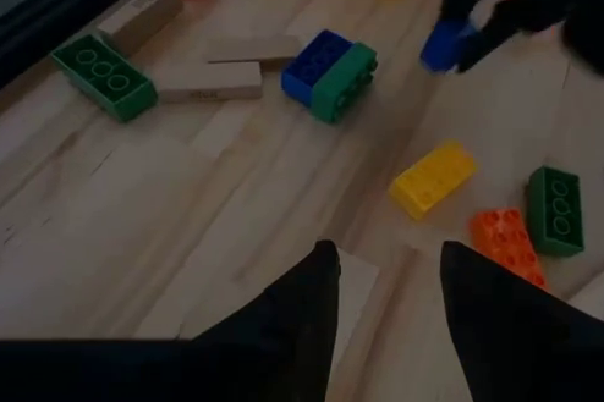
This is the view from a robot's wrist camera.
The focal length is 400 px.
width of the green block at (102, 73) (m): 0.036
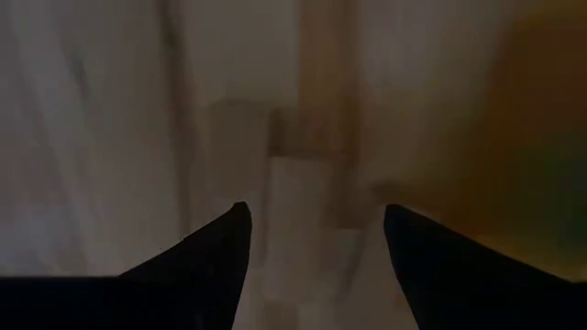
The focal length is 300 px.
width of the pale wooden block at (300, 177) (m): 0.027
